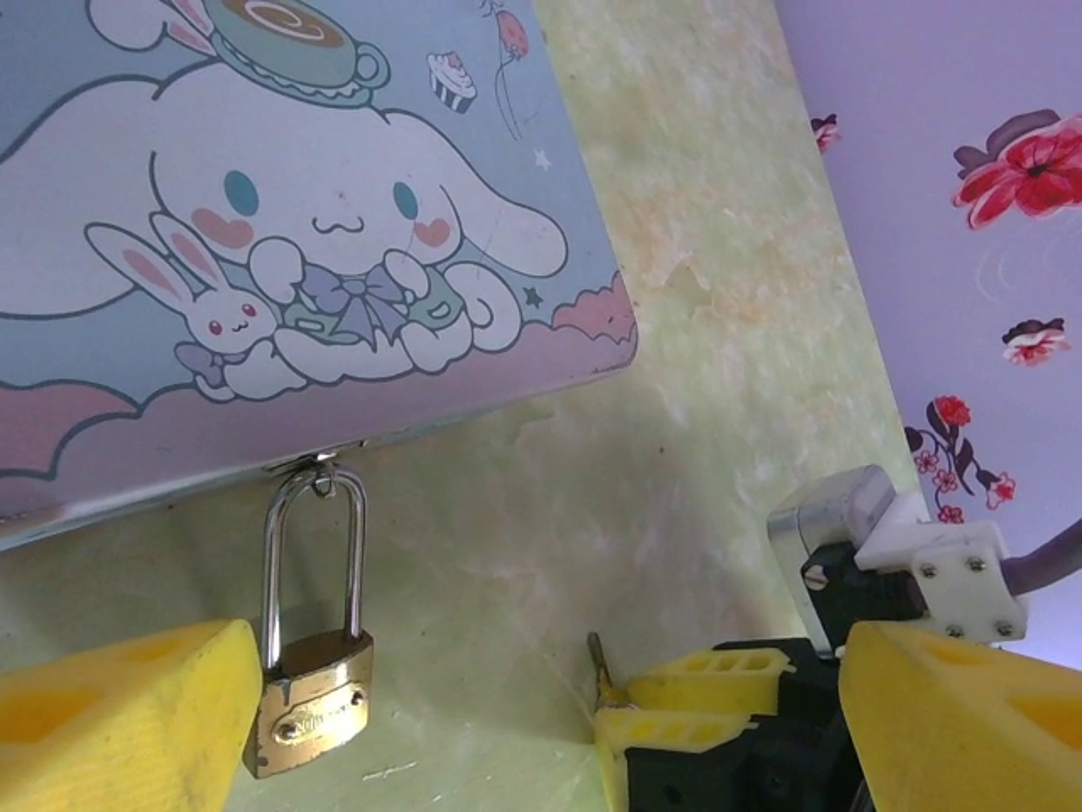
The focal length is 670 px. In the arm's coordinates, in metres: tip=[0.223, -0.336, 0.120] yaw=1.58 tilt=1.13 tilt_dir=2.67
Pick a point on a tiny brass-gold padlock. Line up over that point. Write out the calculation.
Tiny brass-gold padlock: pixel (310, 697)
Spot straight below the gripper: (285, 641)
Error right in the picture ~ 0.007 m
Error up in the picture ~ -0.012 m
Picture right, in the arm's axes = (cos(yaw), sin(yaw)) = (cos(1.58), sin(1.58)) = (-0.009, 1.000)
Picture up, in the arm's axes = (-sin(yaw), cos(yaw)) = (-1.000, -0.009)
Move = error right * picture right + error up * picture up = 0.007 * (-0.009, 1.000) + (-0.012) * (-1.000, -0.009) = (0.012, 0.007) m
New position = tip + move = (0.223, -0.336) + (0.012, 0.007) = (0.235, -0.329) m
Distance to move = sqrt(0.012**2 + 0.007**2) = 0.014 m
Lined up before moving (within 0.02 m)? 0.014 < 0.02, so yes
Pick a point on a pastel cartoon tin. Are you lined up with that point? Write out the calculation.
Pastel cartoon tin: pixel (305, 220)
Spot straight below the gripper: (285, 641)
Error right in the picture ~ -0.034 m (as if seen from straight overhead; perspective puts the point's pixel right of the landing spot)
Error up in the picture ~ 0.067 m
Picture right, in the arm's axes = (cos(yaw), sin(yaw)) = (cos(1.58), sin(1.58)) = (-0.009, 1.000)
Picture up, in the arm's axes = (-sin(yaw), cos(yaw)) = (-1.000, -0.009)
Move = error right * picture right + error up * picture up = -0.034 * (-0.009, 1.000) + 0.067 * (-1.000, -0.009) = (-0.067, -0.035) m
New position = tip + move = (0.223, -0.336) + (-0.067, -0.035) = (0.156, -0.371) m
Distance to move = sqrt((-0.067)**2 + (-0.035)**2) = 0.076 m
Lined up (within 0.02 m)? 0.076 >= 0.02, so no
